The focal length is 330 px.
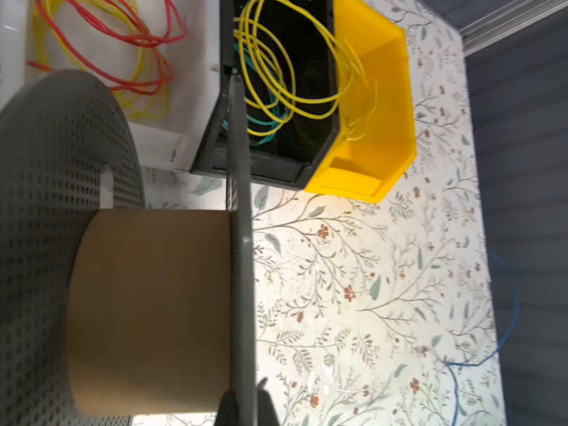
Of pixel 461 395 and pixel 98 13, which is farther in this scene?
pixel 461 395

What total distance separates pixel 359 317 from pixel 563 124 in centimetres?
53.0

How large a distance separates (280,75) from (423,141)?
32.0 cm

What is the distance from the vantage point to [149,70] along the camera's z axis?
26.3 centimetres

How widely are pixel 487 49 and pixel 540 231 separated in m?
0.363

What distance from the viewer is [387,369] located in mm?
424

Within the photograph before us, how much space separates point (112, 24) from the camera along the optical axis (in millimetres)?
253

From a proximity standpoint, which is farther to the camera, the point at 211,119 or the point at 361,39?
the point at 361,39

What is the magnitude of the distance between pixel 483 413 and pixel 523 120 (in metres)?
0.495

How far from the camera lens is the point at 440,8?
27.74 inches

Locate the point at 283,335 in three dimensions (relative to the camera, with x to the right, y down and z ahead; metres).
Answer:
(-0.002, 0.114, 0.331)

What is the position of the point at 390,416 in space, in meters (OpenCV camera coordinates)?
(0.125, 0.229, 0.417)

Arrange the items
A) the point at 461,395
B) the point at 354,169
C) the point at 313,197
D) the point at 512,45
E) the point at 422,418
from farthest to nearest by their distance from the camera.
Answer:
the point at 512,45, the point at 461,395, the point at 422,418, the point at 354,169, the point at 313,197

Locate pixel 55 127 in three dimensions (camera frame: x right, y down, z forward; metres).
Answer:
(-0.072, -0.025, 0.098)

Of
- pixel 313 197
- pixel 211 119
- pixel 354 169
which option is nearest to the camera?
pixel 211 119

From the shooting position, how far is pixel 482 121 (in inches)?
29.44

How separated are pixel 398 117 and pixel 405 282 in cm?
20.7

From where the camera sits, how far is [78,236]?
10.9 cm

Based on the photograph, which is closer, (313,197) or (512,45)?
(313,197)

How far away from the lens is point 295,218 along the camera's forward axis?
36.3cm

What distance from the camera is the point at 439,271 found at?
53.5 cm

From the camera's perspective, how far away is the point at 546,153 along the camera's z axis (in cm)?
66.2

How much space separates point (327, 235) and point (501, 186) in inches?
19.46
